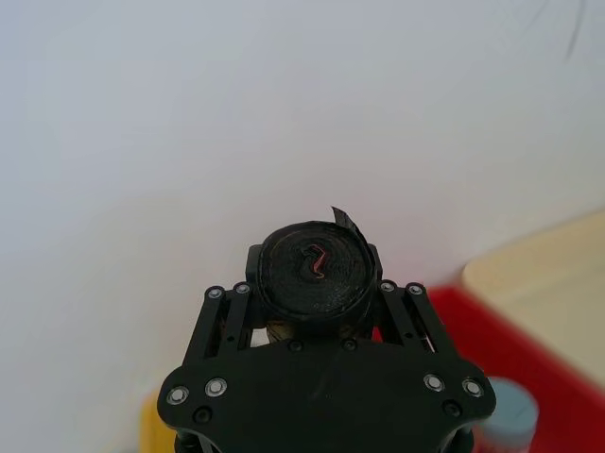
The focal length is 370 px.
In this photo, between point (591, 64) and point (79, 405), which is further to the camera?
point (591, 64)

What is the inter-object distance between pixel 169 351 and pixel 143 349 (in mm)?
26

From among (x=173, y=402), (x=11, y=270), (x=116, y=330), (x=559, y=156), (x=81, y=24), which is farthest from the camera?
(x=559, y=156)

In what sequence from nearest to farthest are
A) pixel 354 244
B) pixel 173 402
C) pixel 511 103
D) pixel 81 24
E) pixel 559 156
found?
pixel 173 402 → pixel 354 244 → pixel 81 24 → pixel 511 103 → pixel 559 156

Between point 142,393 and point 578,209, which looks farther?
point 578,209

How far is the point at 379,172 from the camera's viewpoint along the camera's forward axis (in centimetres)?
40.2

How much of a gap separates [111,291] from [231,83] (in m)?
0.214

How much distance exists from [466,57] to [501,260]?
280 mm

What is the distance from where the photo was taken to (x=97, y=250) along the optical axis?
1.064ft

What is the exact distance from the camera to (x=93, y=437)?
379 mm

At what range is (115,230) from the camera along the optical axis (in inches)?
12.82

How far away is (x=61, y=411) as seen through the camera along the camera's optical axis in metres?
0.357

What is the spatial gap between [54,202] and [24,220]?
0.089 ft

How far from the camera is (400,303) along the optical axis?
14.3 cm

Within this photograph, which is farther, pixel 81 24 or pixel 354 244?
pixel 81 24

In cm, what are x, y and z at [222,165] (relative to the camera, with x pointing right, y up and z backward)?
(-7.3, 5.9, -33.8)

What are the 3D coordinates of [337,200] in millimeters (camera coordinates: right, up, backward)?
(36, 32, -393)

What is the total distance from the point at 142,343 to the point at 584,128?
613 millimetres

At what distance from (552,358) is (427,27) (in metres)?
0.349

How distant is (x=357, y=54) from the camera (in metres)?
0.351

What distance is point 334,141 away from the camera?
0.370 meters

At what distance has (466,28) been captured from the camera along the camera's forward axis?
38.6 centimetres

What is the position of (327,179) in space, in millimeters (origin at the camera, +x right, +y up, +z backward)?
(25, 52, -381)
